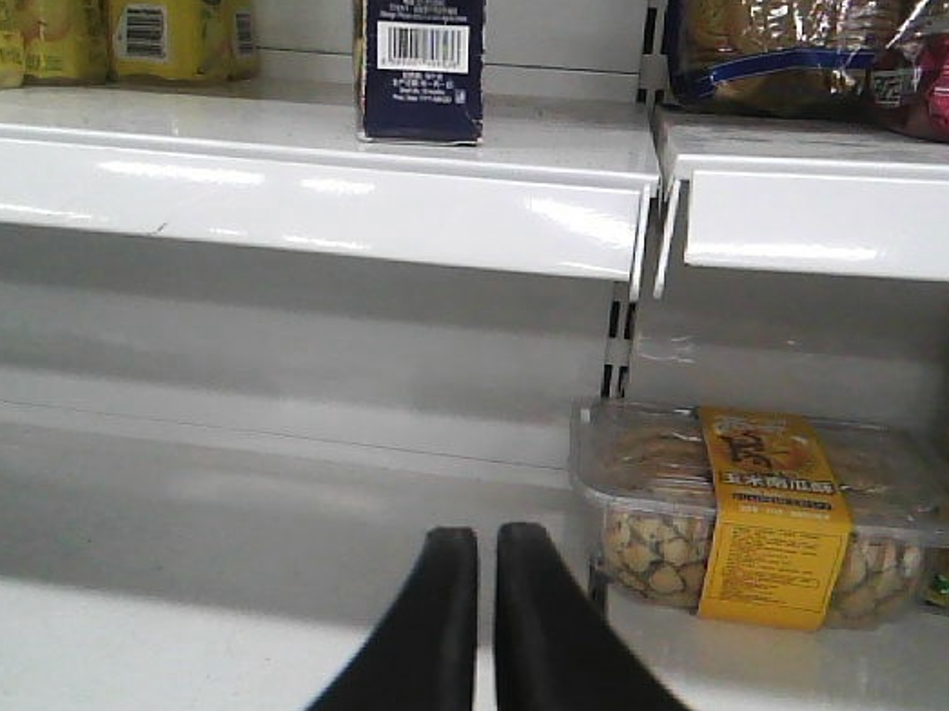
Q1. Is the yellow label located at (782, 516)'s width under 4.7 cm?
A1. no

